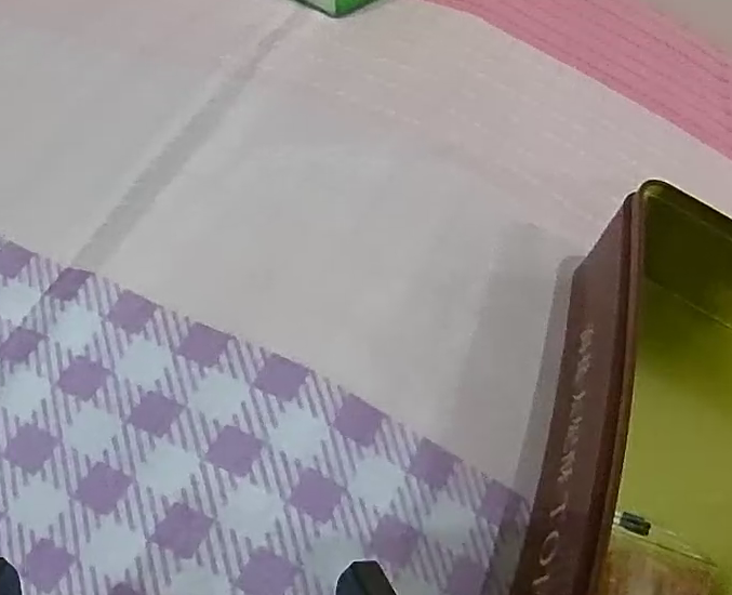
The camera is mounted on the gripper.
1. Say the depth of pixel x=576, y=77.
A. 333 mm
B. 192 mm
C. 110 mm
A.
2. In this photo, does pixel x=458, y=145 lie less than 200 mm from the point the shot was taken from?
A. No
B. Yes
A.
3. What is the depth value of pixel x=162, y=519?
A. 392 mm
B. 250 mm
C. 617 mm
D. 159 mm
D.
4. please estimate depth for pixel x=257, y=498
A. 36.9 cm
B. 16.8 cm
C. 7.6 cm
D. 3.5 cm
B.
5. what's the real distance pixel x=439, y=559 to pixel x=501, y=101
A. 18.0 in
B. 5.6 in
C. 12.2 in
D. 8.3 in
D.
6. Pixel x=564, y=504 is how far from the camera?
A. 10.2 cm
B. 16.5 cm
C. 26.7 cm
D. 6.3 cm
B.
